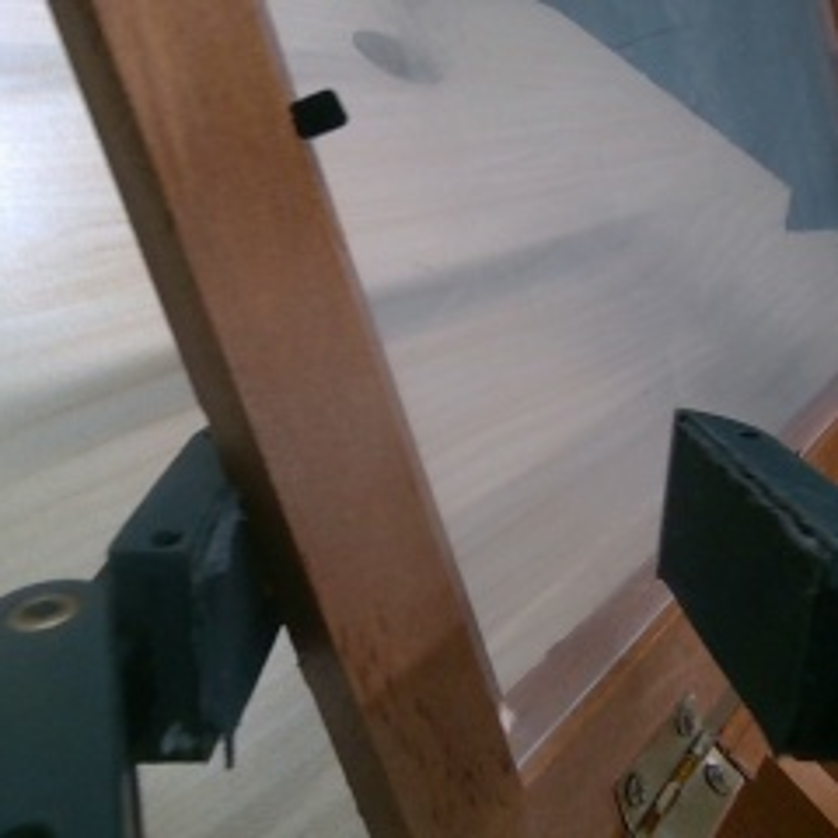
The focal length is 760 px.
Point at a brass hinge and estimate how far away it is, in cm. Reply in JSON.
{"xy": [682, 783], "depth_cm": 9.8}
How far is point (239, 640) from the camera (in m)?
0.072
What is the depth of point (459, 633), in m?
0.084
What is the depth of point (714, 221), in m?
0.181
